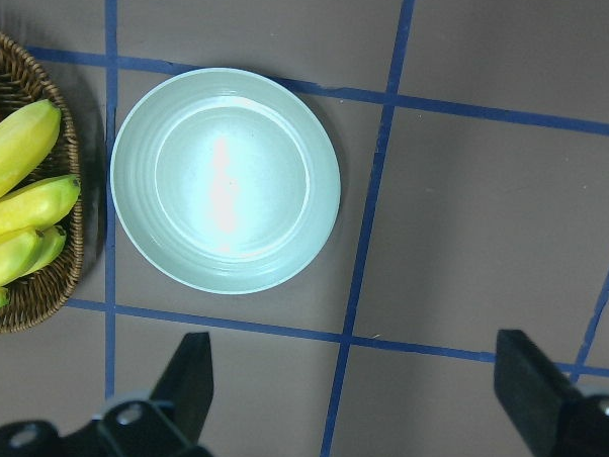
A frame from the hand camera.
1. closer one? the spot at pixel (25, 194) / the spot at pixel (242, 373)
The spot at pixel (25, 194)
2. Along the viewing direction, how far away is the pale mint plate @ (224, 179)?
0.422m
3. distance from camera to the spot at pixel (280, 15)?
0.385m
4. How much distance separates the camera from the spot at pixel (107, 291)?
0.471m
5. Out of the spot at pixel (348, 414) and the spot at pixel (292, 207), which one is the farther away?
The spot at pixel (348, 414)
